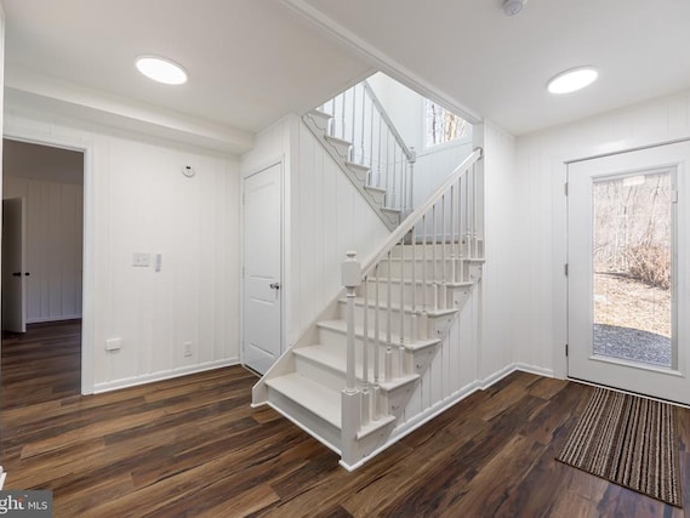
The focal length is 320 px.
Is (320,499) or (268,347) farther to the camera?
(268,347)

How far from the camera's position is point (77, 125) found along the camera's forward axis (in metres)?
2.67

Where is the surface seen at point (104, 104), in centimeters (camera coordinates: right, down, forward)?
(-183, -118, 252)

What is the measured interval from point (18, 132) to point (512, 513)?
12.8 ft

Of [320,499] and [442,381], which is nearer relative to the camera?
[320,499]

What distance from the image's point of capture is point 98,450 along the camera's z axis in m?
1.94

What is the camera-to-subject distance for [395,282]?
268cm

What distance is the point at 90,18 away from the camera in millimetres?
1757

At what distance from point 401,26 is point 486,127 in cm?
147

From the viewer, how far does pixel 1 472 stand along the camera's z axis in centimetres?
168

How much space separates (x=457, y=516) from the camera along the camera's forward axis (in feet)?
4.61

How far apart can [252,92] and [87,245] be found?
1.87m

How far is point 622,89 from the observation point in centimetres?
226

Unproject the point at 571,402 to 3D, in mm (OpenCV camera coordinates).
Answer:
(1783, 1122, 2439)

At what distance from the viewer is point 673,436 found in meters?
1.93

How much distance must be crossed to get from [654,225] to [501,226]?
1.10 metres

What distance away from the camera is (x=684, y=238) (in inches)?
90.1

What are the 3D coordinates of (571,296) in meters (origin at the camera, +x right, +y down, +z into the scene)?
(2.08, 0.34, 2.84)

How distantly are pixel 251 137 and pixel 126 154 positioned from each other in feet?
3.60

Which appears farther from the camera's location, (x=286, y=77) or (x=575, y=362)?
(x=575, y=362)

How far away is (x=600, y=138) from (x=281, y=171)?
277cm

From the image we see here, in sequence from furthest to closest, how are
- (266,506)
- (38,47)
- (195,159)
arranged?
(195,159)
(38,47)
(266,506)

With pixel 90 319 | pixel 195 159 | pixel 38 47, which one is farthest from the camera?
pixel 195 159
